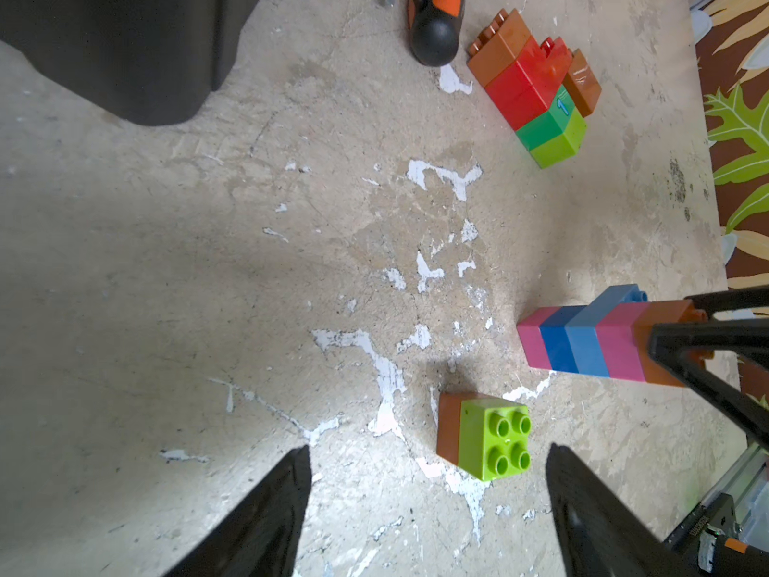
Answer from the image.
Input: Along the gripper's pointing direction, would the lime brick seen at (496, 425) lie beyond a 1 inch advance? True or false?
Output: true
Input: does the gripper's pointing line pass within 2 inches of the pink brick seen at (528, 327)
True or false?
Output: false
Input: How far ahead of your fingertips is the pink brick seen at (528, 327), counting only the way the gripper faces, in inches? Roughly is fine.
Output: 5 inches
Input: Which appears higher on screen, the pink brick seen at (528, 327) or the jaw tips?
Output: the pink brick seen at (528, 327)
